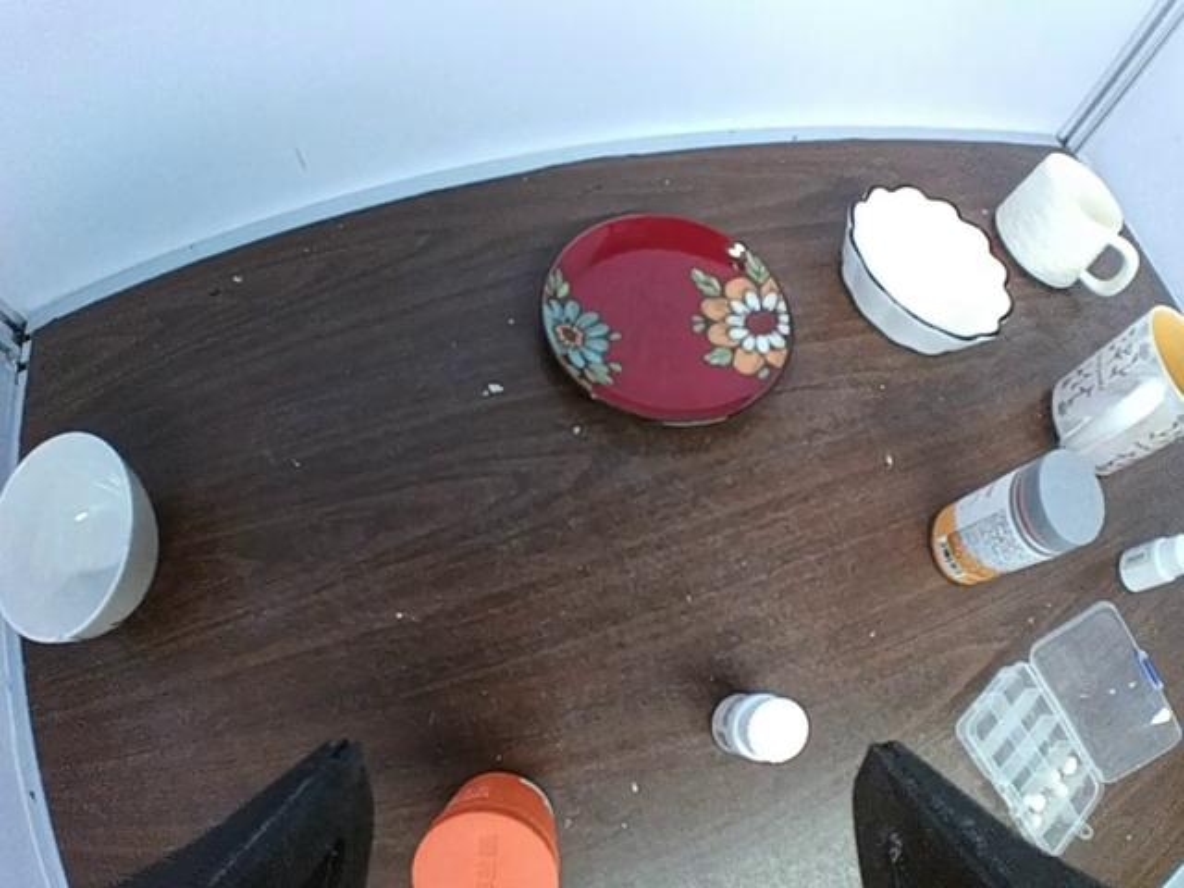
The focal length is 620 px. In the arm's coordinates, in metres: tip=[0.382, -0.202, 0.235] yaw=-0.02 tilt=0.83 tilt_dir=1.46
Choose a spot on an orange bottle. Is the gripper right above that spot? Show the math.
Orange bottle: pixel (491, 840)
Spot straight below the gripper: (569, 736)
Gap right in the picture ≈ -0.030 m
Gap up in the picture ≈ -0.036 m
Picture right, in the arm's axes = (cos(yaw), sin(yaw)) = (cos(-0.02), sin(-0.02)) = (1.000, -0.020)
Picture up, in the arm's axes = (-sin(yaw), cos(yaw)) = (0.020, 1.000)
Move = gap right × picture right + gap up × picture up = -0.030 × (1.000, -0.020) + (-0.036) × (0.020, 1.000) = (-0.031, -0.035) m
New position = tip + move = (0.382, -0.202) + (-0.031, -0.035) = (0.351, -0.237) m
Distance to move = √((-0.031)² + (-0.035)²) = 0.047 m
Lined up (within 0.02 m)? 0.047 ≥ 0.02, so no
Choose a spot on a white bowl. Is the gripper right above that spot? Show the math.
White bowl: pixel (76, 509)
Spot straight below the gripper: (569, 736)
Gap right in the picture ≈ -0.297 m
Gap up in the picture ≈ 0.091 m
Picture right, in the arm's axes = (cos(yaw), sin(yaw)) = (cos(-0.02), sin(-0.02)) = (1.000, -0.020)
Picture up, in the arm's axes = (-sin(yaw), cos(yaw)) = (0.020, 1.000)
Move = gap right × picture right + gap up × picture up = -0.297 × (1.000, -0.020) + 0.091 × (0.020, 1.000) = (-0.295, 0.097) m
New position = tip + move = (0.382, -0.202) + (-0.295, 0.097) = (0.087, -0.105) m
Distance to move = √((-0.295)² + 0.097²) = 0.311 m
Lined up (within 0.02 m)? 0.311 ≥ 0.02, so no
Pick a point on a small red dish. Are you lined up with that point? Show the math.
Small red dish: pixel (668, 322)
Spot straight below the gripper: (569, 736)
Gap right in the picture ≈ 0.054 m
Gap up in the picture ≈ 0.243 m
Picture right, in the arm's axes = (cos(yaw), sin(yaw)) = (cos(-0.02), sin(-0.02)) = (1.000, -0.020)
Picture up, in the arm's axes = (-sin(yaw), cos(yaw)) = (0.020, 1.000)
Move = gap right × picture right + gap up × picture up = 0.054 × (1.000, -0.020) + 0.243 × (0.020, 1.000) = (0.059, 0.242) m
New position = tip + move = (0.382, -0.202) + (0.059, 0.242) = (0.441, 0.040) m
Distance to move = √(0.059² + 0.242²) = 0.249 m
Lined up (within 0.02 m)? 0.249 ≥ 0.02, so no
